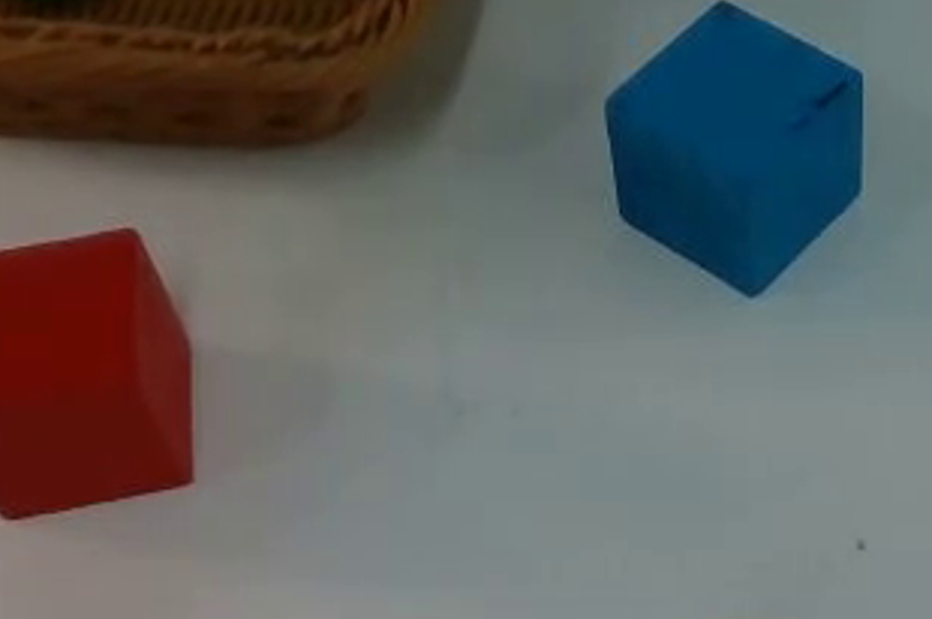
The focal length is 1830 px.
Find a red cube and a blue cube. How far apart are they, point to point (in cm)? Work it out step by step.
Red cube: at (58, 395), depth ~ 42.4 cm
Blue cube: at (735, 130), depth ~ 46.8 cm
Difference in the image plane ~ 16.9 cm
Depth difference = 46.8 - 42.4 = 4.4 cm
Straight-line distance = sqrt(difference in the image plane**2 + depth difference**2) = sqrt(16.9**2 + 4.4**2) = 17.5 cm
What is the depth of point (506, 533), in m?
0.452
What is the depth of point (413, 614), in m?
0.439
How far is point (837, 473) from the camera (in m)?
0.458
